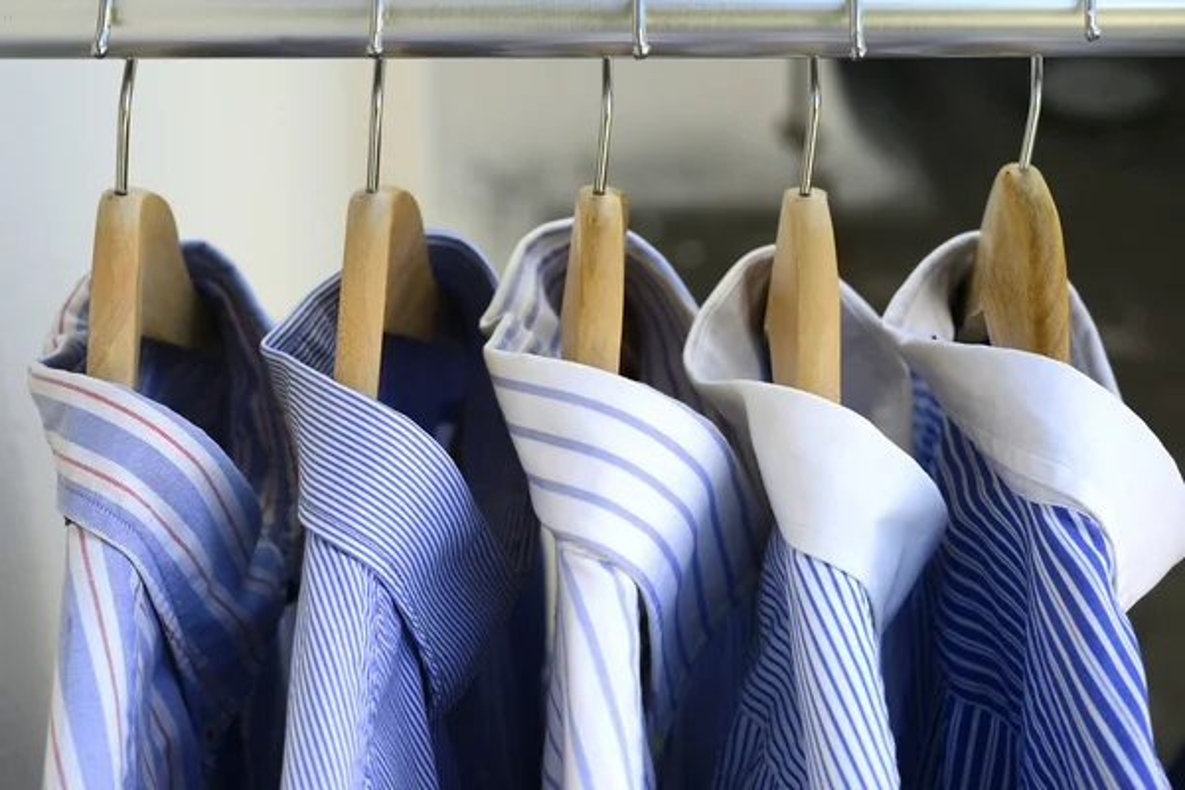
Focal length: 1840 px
The white shirt seen at (816, 544) is how far from the camera?
Answer:
812 mm.
